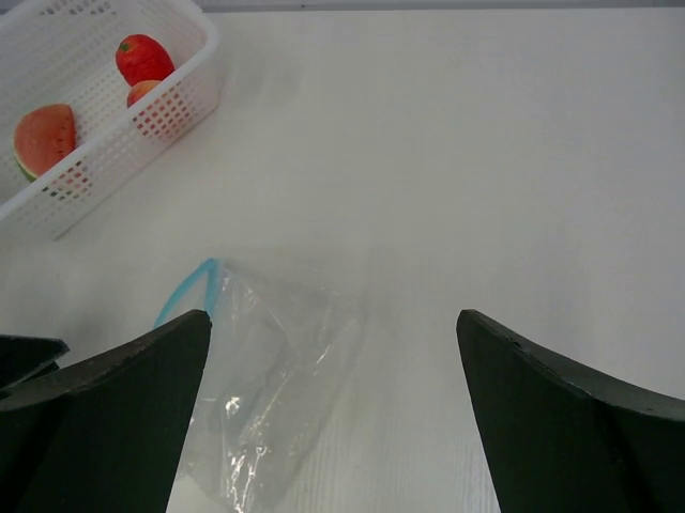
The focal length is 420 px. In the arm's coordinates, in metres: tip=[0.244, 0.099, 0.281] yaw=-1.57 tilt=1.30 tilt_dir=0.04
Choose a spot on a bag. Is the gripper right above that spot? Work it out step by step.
Bag: pixel (334, 317)
Going straight down, the gripper lands at: (374, 398)
Error right in the picture ~ -0.038 m
Error up in the picture ~ 0.078 m
Picture right, in the arm's axes = (cos(yaw), sin(yaw)) = (cos(-1.57), sin(-1.57)) = (0.001, -1.000)
Picture up, in the arm's axes = (-sin(yaw), cos(yaw)) = (1.000, 0.001)
Move = error right * picture right + error up * picture up = -0.038 * (0.001, -1.000) + 0.078 * (1.000, 0.001) = (0.078, 0.038) m
New position = tip + move = (0.244, 0.099) + (0.078, 0.038) = (0.322, 0.137) m
Length of the move = sqrt(0.078**2 + 0.038**2) = 0.087 m
Lined up (within 0.02 m)? 0.087 >= 0.02, so no
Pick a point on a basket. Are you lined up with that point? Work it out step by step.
Basket: pixel (198, 66)
Going straight down, the gripper lands at: (374, 398)
Error right in the picture ~ -0.172 m
Error up in the picture ~ 0.330 m
Picture right, in the arm's axes = (cos(yaw), sin(yaw)) = (cos(-1.57), sin(-1.57)) = (0.001, -1.000)
Picture up, in the arm's axes = (-sin(yaw), cos(yaw)) = (1.000, 0.001)
Move = error right * picture right + error up * picture up = -0.172 * (0.001, -1.000) + 0.330 * (1.000, 0.001) = (0.330, 0.172) m
New position = tip + move = (0.244, 0.099) + (0.330, 0.172) = (0.574, 0.271) m
Length of the move = sqrt(0.330**2 + 0.172**2) = 0.372 m
Lined up (within 0.02 m)? 0.372 >= 0.02, so no
